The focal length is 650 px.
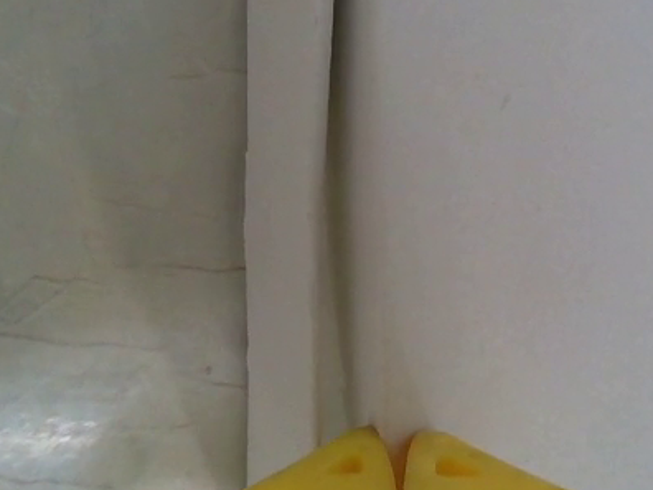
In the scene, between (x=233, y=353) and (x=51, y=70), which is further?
(x=233, y=353)

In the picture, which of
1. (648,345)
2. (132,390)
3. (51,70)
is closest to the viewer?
(51,70)

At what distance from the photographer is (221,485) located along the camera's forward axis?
0.431ft

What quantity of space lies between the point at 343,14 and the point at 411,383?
59 millimetres

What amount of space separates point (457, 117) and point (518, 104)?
1.4 centimetres

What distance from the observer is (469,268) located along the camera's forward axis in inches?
4.30

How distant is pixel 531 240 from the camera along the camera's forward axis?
116mm

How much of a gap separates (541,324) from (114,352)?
0.252 ft

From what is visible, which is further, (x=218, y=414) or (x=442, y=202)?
(x=218, y=414)

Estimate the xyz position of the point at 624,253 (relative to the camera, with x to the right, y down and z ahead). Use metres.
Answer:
(0.063, 0.002, 0.131)

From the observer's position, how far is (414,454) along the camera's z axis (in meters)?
0.08

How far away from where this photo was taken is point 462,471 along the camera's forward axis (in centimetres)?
7.9

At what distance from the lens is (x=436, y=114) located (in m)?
0.10

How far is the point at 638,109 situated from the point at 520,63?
0.04 m

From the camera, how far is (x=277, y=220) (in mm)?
107

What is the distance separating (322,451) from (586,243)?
0.231ft

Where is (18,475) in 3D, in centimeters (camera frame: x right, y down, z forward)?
(-4.9, 3.7, 11.0)

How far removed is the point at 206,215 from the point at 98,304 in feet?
0.07

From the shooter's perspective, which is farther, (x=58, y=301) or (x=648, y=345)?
(x=648, y=345)

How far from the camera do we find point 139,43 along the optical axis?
9.8 cm

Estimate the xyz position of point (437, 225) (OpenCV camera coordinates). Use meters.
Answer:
(0.018, -0.003, 0.104)

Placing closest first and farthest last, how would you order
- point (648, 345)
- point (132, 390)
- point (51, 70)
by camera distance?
point (51, 70) < point (132, 390) < point (648, 345)

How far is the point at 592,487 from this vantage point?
0.14m
